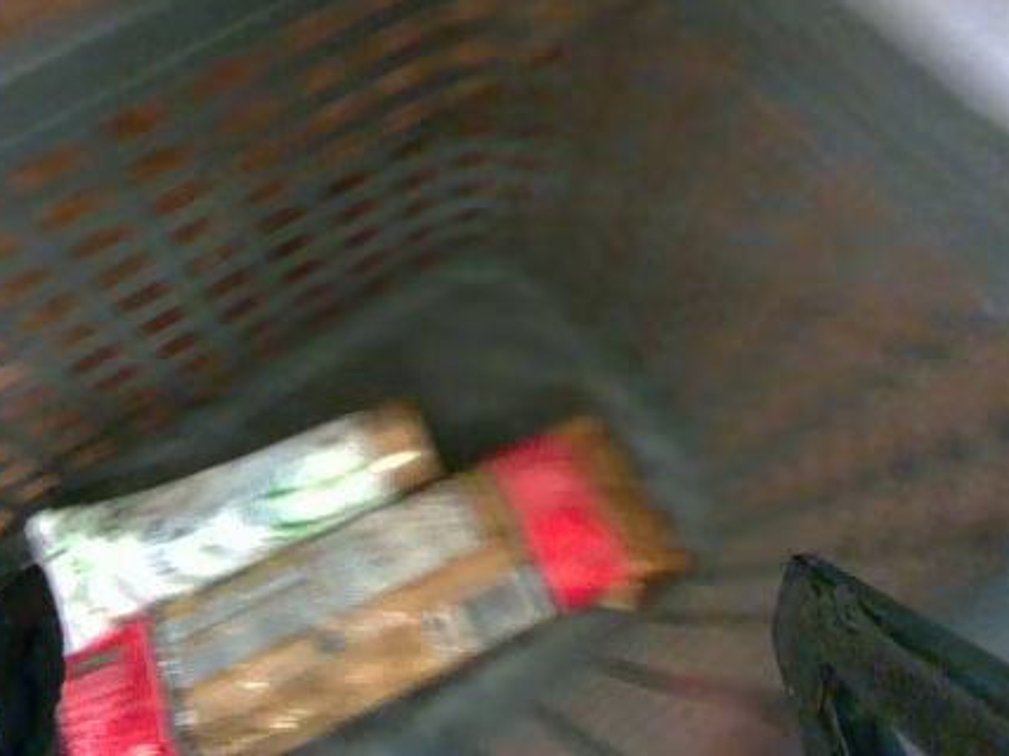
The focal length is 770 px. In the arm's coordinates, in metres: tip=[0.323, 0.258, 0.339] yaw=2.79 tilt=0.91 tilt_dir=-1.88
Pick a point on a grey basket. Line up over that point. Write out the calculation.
Grey basket: at (485, 161)
Going straight down, the gripper lands at: (450, 682)
Error right in the picture ≈ 0.022 m
Error up in the picture ≈ 0.256 m
Picture right, in the arm's axes = (cos(yaw), sin(yaw)) = (cos(2.79), sin(2.79)) = (-0.939, 0.344)
Picture up, in the arm's axes = (-sin(yaw), cos(yaw)) = (-0.344, -0.939)
Move = error right × picture right + error up × picture up = 0.022 × (-0.939, 0.344) + 0.256 × (-0.344, -0.939) = (-0.109, -0.233) m
New position = tip + move = (0.323, 0.258) + (-0.109, -0.233) = (0.214, 0.025) m
Distance to move = √((-0.109)² + (-0.233)²) = 0.257 m
Lined up already (within 0.02 m)? 0.257 ≥ 0.02, so no
